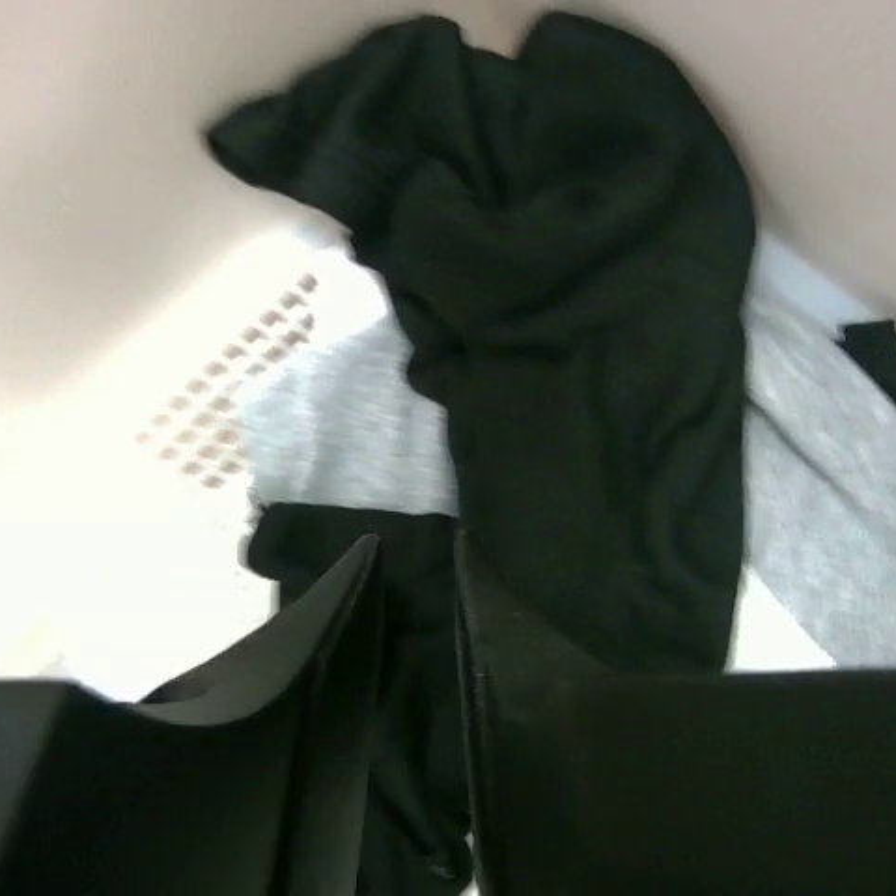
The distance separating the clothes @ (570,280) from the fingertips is 10.1cm.
